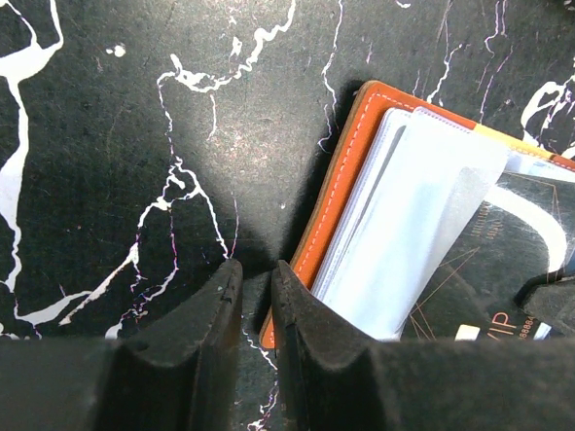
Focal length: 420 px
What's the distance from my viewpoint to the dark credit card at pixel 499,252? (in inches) Around 6.7 in
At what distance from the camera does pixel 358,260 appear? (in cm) Around 16.1 cm
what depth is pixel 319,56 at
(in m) Around 0.130 m
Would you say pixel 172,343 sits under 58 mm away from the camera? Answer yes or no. No
